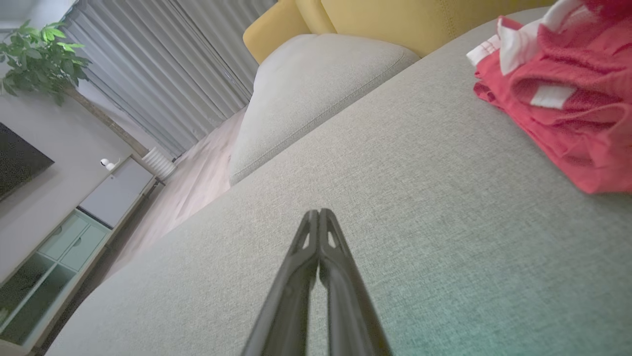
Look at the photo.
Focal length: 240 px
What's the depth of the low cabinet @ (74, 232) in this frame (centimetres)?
177.6 centimeters
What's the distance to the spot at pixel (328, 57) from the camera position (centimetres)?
73.4 centimeters
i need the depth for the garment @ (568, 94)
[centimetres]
12.8 centimeters
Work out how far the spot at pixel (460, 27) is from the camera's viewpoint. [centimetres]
44.3 centimeters
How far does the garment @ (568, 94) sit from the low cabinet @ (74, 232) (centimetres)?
259.7 centimeters
